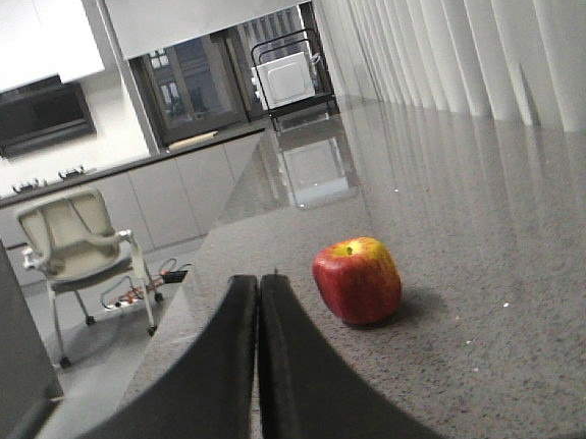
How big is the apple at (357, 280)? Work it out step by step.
Physical size ~ 7.4 cm
Opposite edges: (341, 241), (376, 323)
Size in pixels = sqrt((376 - 341)**2 + (323 - 241)**2) = 89 px
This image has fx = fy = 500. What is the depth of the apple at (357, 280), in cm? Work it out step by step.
Depth = focal length * physical size / size in pixels = 500 * 7.4 / 89 = 41.6 cm
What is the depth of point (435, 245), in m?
0.545
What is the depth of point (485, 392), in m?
0.303
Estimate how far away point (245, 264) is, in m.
0.689
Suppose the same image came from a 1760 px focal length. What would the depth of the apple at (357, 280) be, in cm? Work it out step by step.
Depth = focal length * physical size / size in pixels = 1760 * 7.4 / 89 = 146.3 cm
